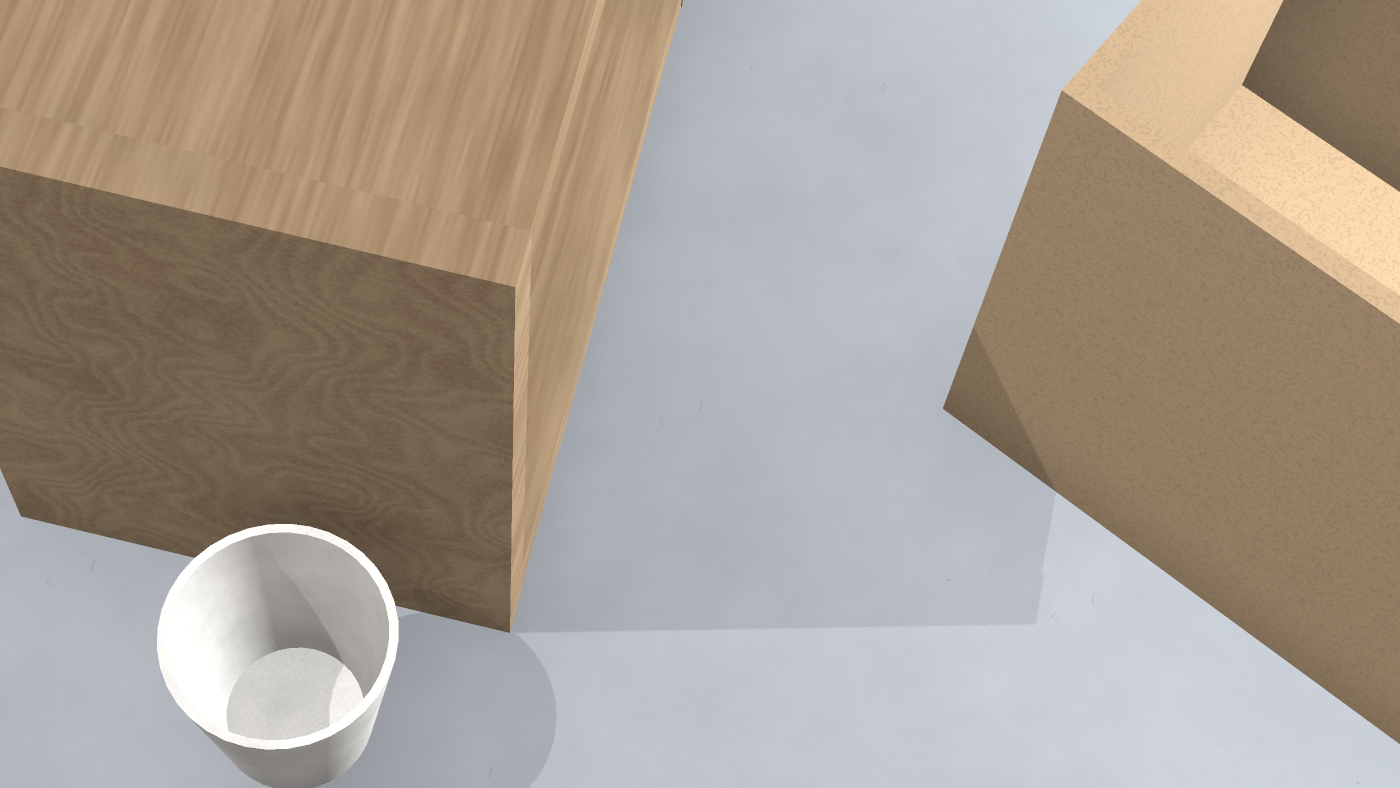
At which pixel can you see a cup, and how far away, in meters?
(281, 651), 0.879 meters

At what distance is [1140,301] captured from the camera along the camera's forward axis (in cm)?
80.0

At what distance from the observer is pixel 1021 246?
82.3cm

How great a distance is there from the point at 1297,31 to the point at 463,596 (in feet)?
1.259

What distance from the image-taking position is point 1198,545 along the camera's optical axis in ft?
2.921

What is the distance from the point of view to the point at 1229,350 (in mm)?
787

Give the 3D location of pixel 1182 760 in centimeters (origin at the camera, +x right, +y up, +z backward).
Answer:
(16.9, -12.9, -89.0)

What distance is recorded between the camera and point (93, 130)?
0.670 metres

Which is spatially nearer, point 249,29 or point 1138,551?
point 249,29

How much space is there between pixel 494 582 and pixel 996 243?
25.2cm

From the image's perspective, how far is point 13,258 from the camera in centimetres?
71.1

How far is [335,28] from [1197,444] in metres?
0.326

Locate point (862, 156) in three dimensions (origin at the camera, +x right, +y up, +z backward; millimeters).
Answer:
(63, 92, -988)

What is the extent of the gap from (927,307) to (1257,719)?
0.195 m

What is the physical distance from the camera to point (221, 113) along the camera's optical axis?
2.215 feet

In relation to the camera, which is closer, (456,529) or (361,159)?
(361,159)

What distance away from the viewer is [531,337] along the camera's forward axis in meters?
0.924

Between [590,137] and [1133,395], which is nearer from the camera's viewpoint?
[1133,395]
